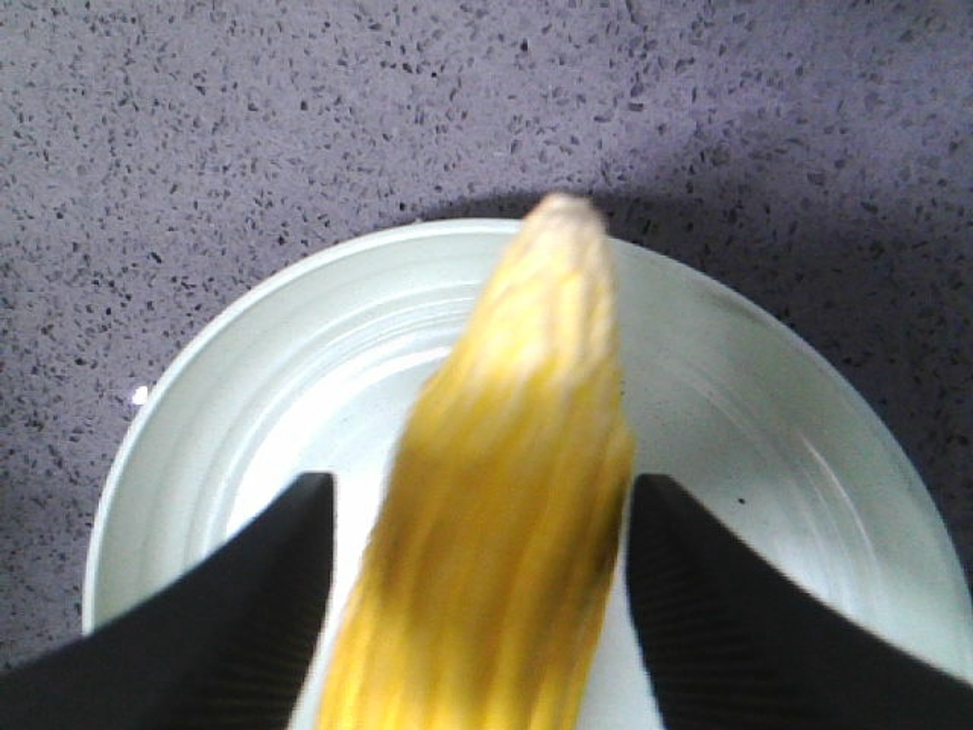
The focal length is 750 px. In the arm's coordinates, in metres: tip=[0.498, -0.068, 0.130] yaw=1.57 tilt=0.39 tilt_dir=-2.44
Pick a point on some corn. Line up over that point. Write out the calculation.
Corn: at (472, 622)
Where the gripper would land: (488, 530)
Error right in the image ≈ 0.000 m
Error up in the image ≈ -0.010 m
Image right, in the arm's axes = (cos(yaw), sin(yaw)) = (cos(1.57), sin(1.57)) = (0.001, 1.000)
Image up, in the arm's axes = (-sin(yaw), cos(yaw)) = (-1.000, 0.001)
Move = error right * image right + error up * image up = 0.000 * (0.001, 1.000) + (-0.010) * (-1.000, 0.001) = (0.010, 0.000) m
New position = tip + move = (0.498, -0.068) + (0.010, 0.000) = (0.508, -0.068) m
Length of the move = sqrt(0.010^2 + 0.000^2) = 0.010 m
Lined up before the move (within 0.02 m)? 0.010 < 0.02, so yes
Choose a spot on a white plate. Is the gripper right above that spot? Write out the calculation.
White plate: at (301, 379)
Where the gripper would land: (488, 530)
Error right in the image ≈ -0.066 m
Error up in the image ≈ 0.013 m
Image right, in the arm's axes = (cos(yaw), sin(yaw)) = (cos(1.57), sin(1.57)) = (0.001, 1.000)
Image up, in the arm's axes = (-sin(yaw), cos(yaw)) = (-1.000, 0.001)
Move = error right * image right + error up * image up = -0.066 * (0.001, 1.000) + 0.013 * (-1.000, 0.001) = (-0.013, -0.066) m
New position = tip + move = (0.498, -0.068) + (-0.013, -0.066) = (0.485, -0.134) m
Length of the move = sqrt((-0.013)^2 + (-0.066)^2) = 0.067 m
Lined up (within 0.02 m)? 0.067 >= 0.02, so no
